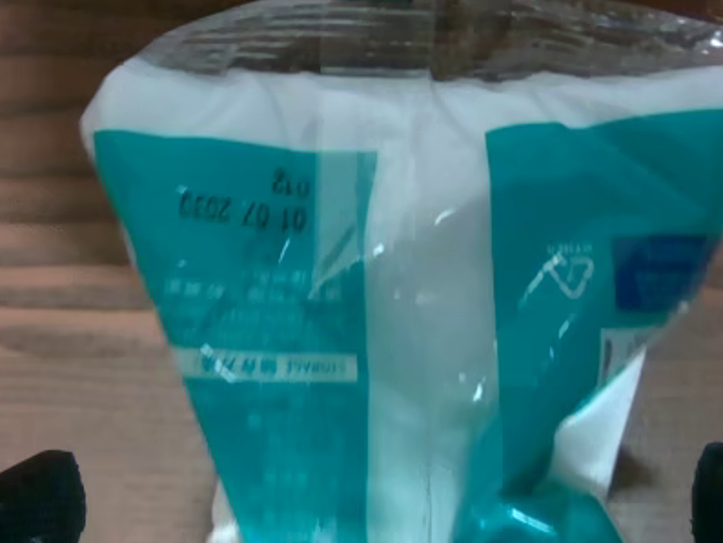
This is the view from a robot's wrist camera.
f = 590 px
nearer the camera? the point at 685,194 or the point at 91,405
the point at 685,194
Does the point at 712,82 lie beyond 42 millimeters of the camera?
yes
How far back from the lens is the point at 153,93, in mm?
94 millimeters
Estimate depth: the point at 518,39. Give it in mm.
113 millimeters
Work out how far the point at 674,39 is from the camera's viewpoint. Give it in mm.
112 millimeters
